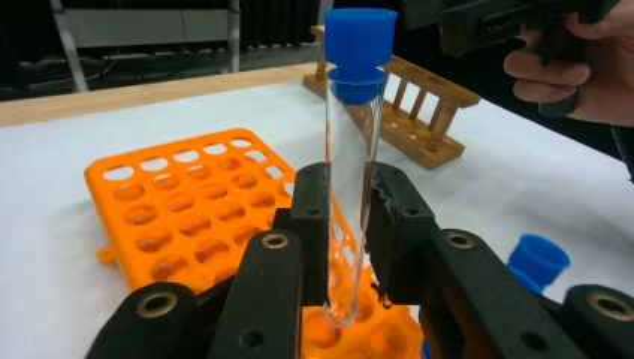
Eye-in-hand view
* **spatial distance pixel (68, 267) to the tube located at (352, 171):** 21.8 cm
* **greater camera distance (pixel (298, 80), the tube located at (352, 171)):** Pixel (298, 80)
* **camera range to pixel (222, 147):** 31.9 cm
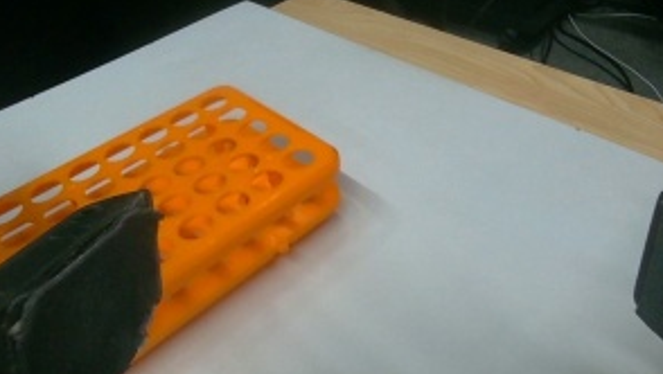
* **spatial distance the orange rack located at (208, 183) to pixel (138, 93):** 21.7 cm
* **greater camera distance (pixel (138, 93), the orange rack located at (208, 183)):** Pixel (138, 93)
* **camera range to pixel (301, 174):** 26.4 cm
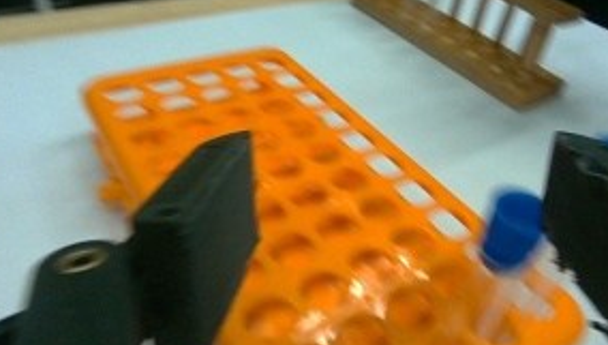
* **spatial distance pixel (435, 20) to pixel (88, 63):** 32.4 cm
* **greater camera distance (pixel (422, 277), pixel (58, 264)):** Pixel (422, 277)
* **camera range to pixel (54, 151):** 29.1 cm
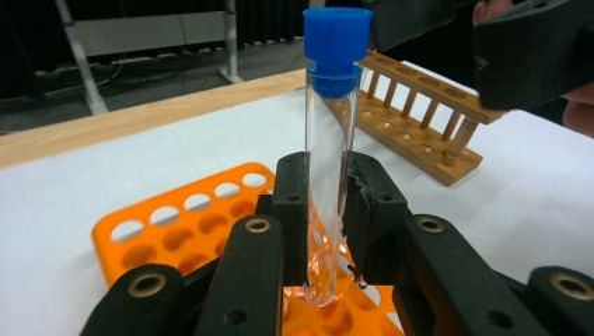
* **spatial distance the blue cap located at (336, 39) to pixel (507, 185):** 35.7 cm
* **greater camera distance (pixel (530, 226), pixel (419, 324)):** Pixel (530, 226)
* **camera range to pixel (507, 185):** 33.6 cm
